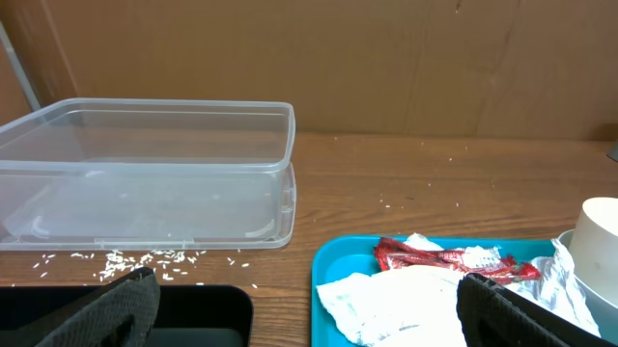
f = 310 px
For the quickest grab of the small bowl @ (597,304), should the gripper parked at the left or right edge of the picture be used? right
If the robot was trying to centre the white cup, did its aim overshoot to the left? yes
